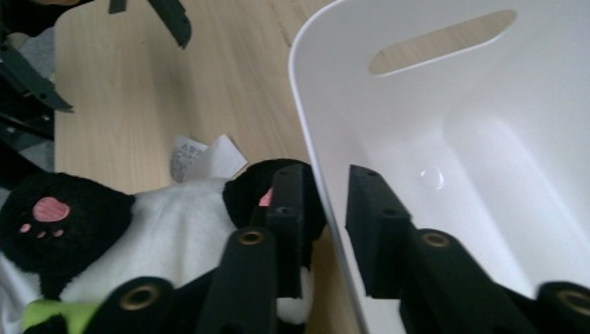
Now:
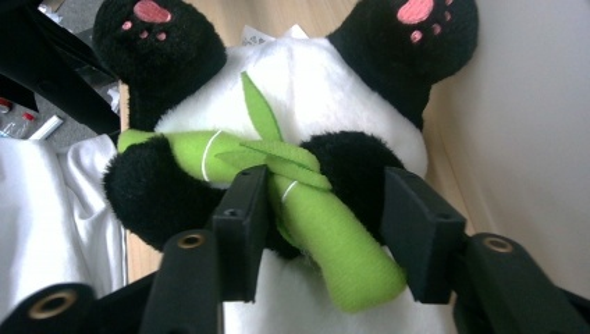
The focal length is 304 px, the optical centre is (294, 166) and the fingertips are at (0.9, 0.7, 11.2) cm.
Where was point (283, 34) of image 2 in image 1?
[211, 140]
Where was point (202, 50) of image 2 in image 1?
[98, 236]
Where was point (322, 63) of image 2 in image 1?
[208, 230]
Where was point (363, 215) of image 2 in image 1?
out of view
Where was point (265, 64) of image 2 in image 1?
[162, 232]
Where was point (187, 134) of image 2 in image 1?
[82, 312]
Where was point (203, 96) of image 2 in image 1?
[106, 261]
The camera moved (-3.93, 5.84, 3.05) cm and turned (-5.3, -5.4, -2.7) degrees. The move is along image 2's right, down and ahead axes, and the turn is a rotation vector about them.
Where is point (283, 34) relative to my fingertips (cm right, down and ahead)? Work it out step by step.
Match in image 1: (211, 140)
Lens distortion: small
Without the rotation = (211, 140) rotated by (5.3, 5.4, 2.7) degrees = (242, 109)
Shift in y = 109 - 34 = 75 px
Pixels from centre = 109 - 166 = -57 px
Depth = (focal length * move down - pixels from centre * move ahead) / shift = (304 * 5.84 - (-57) * 3.05) / 75 = (1775.36 - (-173.85)) / 75 = 1949.21 / 75 = 26.0 cm
Right of the camera: about -1.0 cm
Down from the camera: about -11.5 cm
Offset = (right, down, depth) - fingertips = (-1.0, -11.5, 26.0) - (0.9, 0.7, 11.2) = (-1.9, -12.2, 14.8) cm
Between the fingers? no
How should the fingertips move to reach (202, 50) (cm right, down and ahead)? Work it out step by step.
Match in image 1: (98, 236)
Lens distortion: small
Without the rotation = (98, 236) rotated by (5.3, 5.4, 2.7) degrees = (137, 196)
Shift in y = 196 - 50 = 146 px
Pixels from centre = 196 - 166 = 30 px
Depth = (focal length * move down - pixels from centre * move ahead) / shift = (304 * 5.84 - 30 * 3.05) / 146 = (1775.36 - 91.5) / 146 = 1683.86 / 146 = 11.5 cm
Right of the camera = (x - centre x) * depth / focal length = (202 - 294) * 11.5 / 304 = -3.5 cm
Down from the camera = (y - centre y) * depth / focal length = (50 - 166) * 11.5 / 304 = -4.4 cm
Offset = (right, down, depth) - fingertips = (-3.5, -4.4, 11.5) - (0.9, 0.7, 11.2) = (-4.4, -5.1, 0.3) cm
Between the fingers? no
